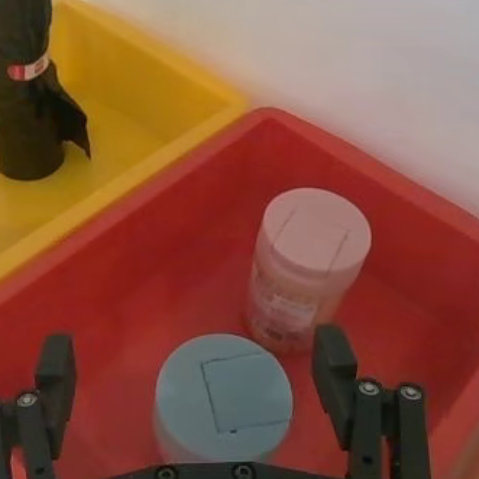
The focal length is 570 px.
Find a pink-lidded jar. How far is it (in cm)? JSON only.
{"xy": [314, 235], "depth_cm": 25.6}
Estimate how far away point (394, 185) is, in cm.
30.1
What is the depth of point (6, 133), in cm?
35.0
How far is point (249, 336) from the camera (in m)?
0.31
